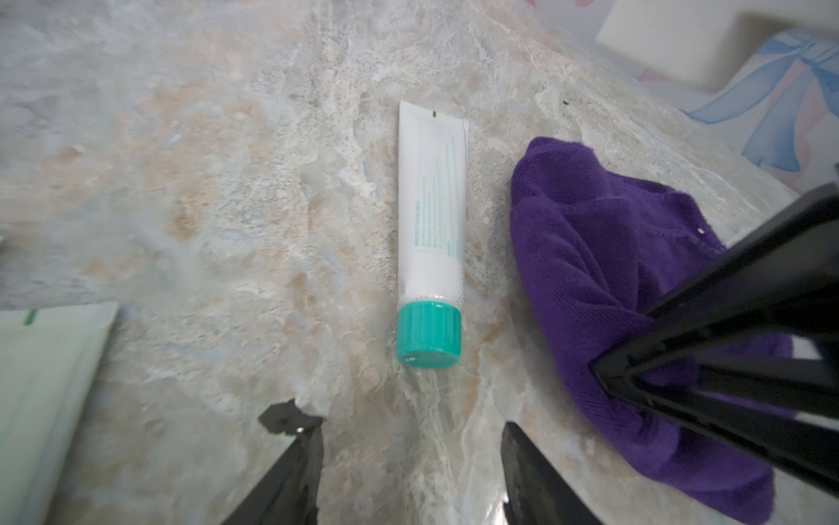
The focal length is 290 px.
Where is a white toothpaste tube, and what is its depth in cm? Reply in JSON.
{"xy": [432, 134], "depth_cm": 17.6}
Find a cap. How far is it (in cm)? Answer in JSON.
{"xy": [429, 320], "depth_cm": 11.5}
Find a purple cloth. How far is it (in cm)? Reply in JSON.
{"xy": [613, 237], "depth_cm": 14.5}
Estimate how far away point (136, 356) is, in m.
0.106
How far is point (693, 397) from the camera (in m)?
0.093
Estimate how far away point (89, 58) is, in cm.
15.1
